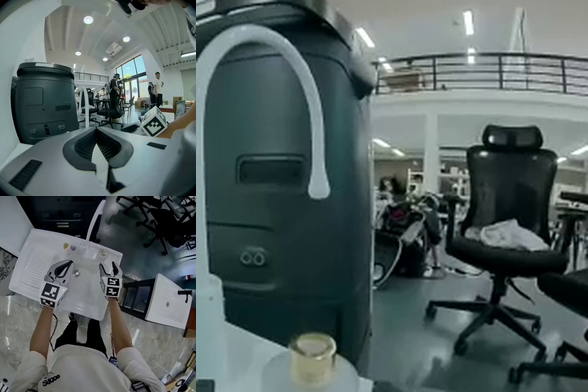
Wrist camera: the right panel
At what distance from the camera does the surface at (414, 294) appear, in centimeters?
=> about 183.6 centimeters
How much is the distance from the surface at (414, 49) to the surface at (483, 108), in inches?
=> about 77.1 inches
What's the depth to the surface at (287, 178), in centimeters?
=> about 43.6 centimeters
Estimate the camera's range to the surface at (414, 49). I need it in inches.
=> about 229.4 inches
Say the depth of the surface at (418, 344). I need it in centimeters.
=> about 122.5 centimeters
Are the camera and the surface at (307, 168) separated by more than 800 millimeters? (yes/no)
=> no
